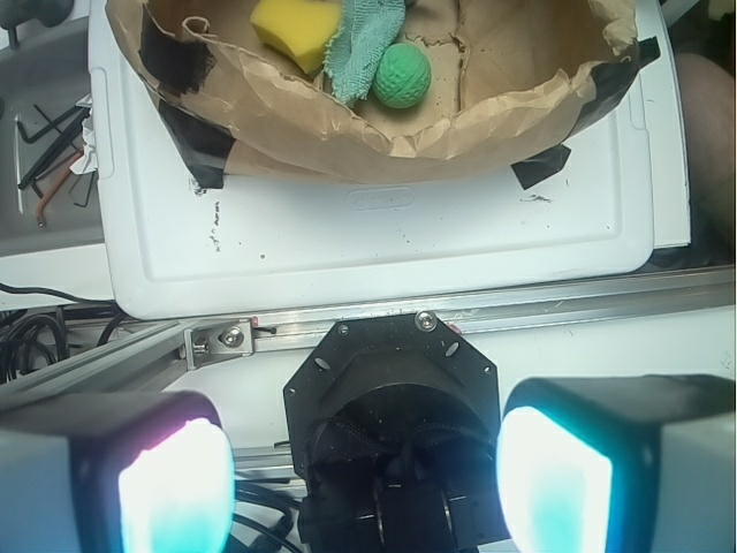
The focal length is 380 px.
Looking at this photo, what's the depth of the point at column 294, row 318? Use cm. 26.8cm
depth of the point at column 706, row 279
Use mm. 272mm
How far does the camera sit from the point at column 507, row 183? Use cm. 27.3cm
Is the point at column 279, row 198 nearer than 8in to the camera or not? Nope
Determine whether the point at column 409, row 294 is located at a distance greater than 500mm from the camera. Nope
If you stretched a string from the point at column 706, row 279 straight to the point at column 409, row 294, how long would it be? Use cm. 23.6cm
